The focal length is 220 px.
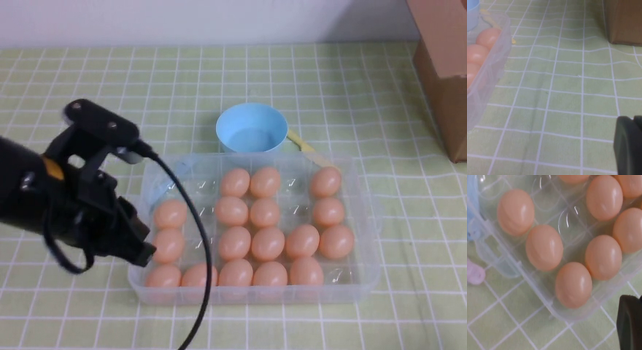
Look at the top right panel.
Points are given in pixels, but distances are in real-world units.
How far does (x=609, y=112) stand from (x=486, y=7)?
44.4 centimetres

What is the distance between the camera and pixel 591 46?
0.41 m

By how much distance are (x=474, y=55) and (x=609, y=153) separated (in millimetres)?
228

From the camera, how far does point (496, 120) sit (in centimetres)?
27.7

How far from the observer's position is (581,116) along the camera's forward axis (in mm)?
282

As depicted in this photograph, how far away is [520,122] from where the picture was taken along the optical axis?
0.899 ft

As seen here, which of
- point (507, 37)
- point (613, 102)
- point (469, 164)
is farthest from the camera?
point (507, 37)

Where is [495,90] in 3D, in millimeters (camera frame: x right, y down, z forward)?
(-86, 5, 320)

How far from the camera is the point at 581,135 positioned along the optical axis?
0.850 ft

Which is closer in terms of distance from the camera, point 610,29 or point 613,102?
point 613,102

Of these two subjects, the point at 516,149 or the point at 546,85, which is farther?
the point at 546,85

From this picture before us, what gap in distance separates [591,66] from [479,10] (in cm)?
25.5

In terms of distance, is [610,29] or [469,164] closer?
[469,164]

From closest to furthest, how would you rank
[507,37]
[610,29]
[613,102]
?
[613,102] → [507,37] → [610,29]

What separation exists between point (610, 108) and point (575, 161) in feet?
0.30

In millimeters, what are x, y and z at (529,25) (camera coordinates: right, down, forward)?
(-55, -135, 479)

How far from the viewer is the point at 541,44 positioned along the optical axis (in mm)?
418

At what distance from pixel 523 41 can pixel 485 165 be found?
0.854 ft

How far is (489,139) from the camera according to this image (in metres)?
0.26

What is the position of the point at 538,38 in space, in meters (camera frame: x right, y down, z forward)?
(-0.033, -0.096, 0.434)

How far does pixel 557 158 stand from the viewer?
0.774 ft

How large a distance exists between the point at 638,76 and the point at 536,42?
0.640ft

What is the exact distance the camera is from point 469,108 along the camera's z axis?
9.60 inches
